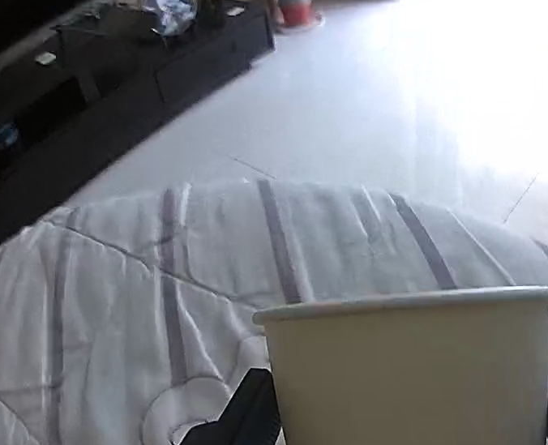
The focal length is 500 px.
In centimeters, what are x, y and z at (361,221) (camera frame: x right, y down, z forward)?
(4.5, 0.0, 25.3)

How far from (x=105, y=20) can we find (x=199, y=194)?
1.578m

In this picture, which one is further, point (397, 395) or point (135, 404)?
point (135, 404)

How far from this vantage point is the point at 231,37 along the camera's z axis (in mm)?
1765

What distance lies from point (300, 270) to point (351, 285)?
0.089 ft

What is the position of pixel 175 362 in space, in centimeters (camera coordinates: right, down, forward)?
(-4.6, 6.1, 21.6)

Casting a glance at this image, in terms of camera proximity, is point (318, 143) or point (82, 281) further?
point (318, 143)

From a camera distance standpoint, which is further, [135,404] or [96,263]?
[96,263]

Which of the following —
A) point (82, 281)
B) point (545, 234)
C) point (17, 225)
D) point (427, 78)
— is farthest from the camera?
point (427, 78)

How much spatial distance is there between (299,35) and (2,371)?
2.063m

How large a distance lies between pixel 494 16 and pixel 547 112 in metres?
0.826

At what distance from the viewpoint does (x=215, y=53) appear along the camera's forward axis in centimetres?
174.8

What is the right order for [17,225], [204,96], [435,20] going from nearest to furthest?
[17,225] → [204,96] → [435,20]

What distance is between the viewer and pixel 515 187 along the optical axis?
3.980ft

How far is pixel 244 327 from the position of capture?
22.2 centimetres

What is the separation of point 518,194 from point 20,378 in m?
1.247

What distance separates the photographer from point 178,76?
167.7 cm

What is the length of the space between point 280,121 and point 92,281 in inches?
55.05

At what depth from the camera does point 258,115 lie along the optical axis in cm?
166.1

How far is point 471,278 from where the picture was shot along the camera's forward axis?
0.695ft

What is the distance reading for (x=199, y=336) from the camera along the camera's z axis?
0.733ft

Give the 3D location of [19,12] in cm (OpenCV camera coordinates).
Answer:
(-86.2, -65.8, 136.4)

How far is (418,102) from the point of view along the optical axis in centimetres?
156.5
